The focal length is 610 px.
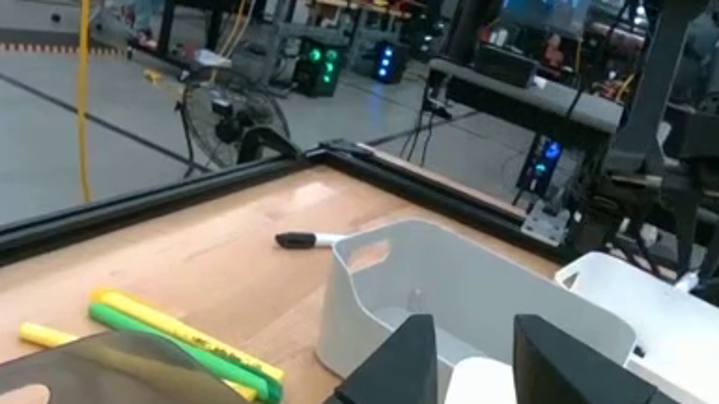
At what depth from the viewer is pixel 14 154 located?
7.804 ft

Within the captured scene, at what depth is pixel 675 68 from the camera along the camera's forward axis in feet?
1.833

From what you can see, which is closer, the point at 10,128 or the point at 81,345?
the point at 81,345

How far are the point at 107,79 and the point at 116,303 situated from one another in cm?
338.4

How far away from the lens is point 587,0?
130.9 cm

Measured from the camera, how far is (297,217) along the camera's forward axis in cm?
62.0

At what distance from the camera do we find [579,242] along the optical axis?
2.339 ft

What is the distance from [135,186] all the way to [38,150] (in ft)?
1.388

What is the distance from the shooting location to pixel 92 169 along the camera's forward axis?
243.5cm

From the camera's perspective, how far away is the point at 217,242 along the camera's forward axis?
1.730ft

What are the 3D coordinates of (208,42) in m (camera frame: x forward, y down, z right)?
(3.746, -0.948, -0.891)

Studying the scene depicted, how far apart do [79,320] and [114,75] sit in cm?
350.9

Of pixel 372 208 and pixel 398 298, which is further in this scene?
pixel 372 208

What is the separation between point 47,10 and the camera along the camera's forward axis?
13.838ft

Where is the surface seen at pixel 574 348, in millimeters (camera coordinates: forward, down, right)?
(85, 22, 32)

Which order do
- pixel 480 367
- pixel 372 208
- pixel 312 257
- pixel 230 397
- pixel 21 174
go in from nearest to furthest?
pixel 480 367
pixel 230 397
pixel 312 257
pixel 372 208
pixel 21 174

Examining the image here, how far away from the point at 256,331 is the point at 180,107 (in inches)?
99.39

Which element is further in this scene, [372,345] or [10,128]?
[10,128]

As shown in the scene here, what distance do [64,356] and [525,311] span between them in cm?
30.4

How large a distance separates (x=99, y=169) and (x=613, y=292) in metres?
2.298

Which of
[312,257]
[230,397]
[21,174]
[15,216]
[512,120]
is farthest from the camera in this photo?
[21,174]

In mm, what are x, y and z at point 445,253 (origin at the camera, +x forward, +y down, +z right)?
(472, 41, 69)

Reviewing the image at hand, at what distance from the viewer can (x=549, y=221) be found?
2.554 feet
